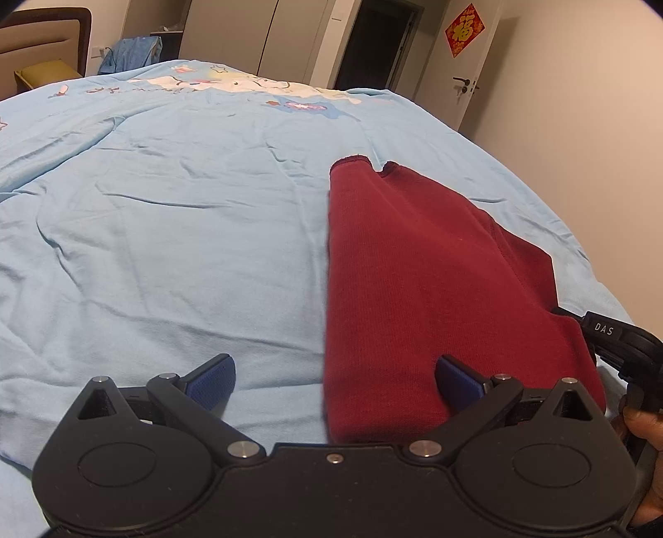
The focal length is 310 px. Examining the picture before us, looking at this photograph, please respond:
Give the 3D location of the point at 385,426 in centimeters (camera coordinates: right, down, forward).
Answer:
(2.0, 5.7, 11.4)

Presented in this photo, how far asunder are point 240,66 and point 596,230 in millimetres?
2952

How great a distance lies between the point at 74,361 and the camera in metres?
0.113

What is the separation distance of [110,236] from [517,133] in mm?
2349

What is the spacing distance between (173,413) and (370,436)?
0.077 metres

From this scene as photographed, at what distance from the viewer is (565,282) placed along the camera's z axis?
0.325 meters

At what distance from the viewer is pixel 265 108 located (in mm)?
643

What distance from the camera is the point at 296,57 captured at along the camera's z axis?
220.1 cm

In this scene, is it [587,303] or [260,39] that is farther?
[260,39]

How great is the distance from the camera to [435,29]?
2675 mm

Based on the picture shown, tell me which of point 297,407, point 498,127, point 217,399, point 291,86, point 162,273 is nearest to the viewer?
point 217,399

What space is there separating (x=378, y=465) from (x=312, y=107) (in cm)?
88.4

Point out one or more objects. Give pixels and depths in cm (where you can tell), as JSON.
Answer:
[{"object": "bed", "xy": [166, 207], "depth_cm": 23.4}, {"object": "red garment", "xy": [414, 269]}]

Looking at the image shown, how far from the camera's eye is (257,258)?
212 millimetres

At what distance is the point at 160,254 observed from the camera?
7.49 inches

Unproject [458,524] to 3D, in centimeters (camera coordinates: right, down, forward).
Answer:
(2.2, 4.3, 3.9)

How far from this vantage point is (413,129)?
795 mm

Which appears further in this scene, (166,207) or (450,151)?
(450,151)
